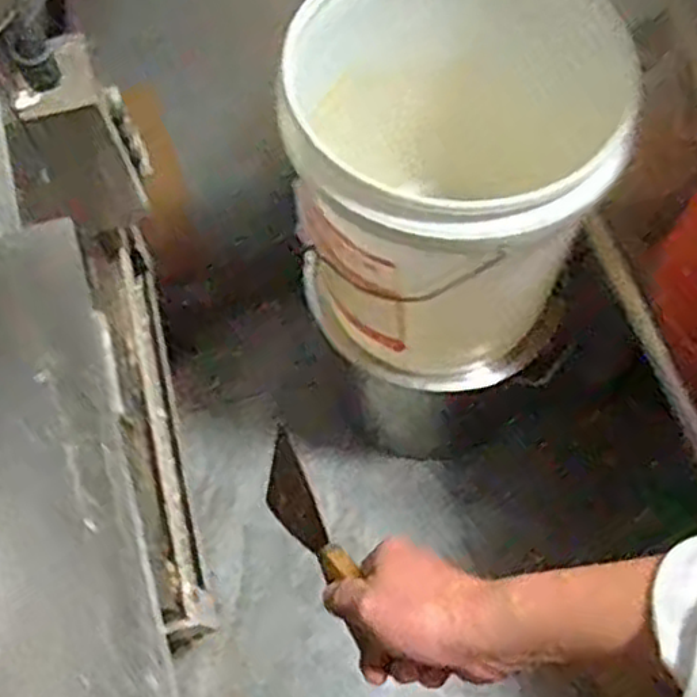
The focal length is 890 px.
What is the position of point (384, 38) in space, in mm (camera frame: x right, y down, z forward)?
(33, -287, 825)

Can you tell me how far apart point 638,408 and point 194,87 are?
64.2 centimetres

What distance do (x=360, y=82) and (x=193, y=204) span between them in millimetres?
358

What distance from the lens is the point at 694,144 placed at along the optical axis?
81.1cm

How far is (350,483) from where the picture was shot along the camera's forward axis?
3.992 ft

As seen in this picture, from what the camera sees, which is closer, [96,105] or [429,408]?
[96,105]

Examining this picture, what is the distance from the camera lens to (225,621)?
1.17 metres

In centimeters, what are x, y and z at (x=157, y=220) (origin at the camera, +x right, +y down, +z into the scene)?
(-24.2, -16.3, 114.8)

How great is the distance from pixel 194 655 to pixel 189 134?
2.138 feet

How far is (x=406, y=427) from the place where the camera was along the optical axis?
46.45 inches

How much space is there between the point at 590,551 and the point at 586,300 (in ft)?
1.08

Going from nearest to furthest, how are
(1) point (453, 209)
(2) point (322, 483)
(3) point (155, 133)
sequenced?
(1) point (453, 209) < (3) point (155, 133) < (2) point (322, 483)

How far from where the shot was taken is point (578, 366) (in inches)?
41.04

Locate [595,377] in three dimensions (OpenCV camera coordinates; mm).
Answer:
(289, 34, 1034)

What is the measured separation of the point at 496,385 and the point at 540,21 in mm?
441

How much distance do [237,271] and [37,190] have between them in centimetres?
46.1

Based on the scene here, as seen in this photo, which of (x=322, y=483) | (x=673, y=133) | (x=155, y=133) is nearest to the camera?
(x=673, y=133)

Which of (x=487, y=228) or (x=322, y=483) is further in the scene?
(x=322, y=483)

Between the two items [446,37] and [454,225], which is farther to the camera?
[446,37]

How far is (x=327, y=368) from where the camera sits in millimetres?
1191

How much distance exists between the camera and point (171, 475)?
108.6cm

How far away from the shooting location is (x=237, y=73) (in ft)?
3.46

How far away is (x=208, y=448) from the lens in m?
1.20
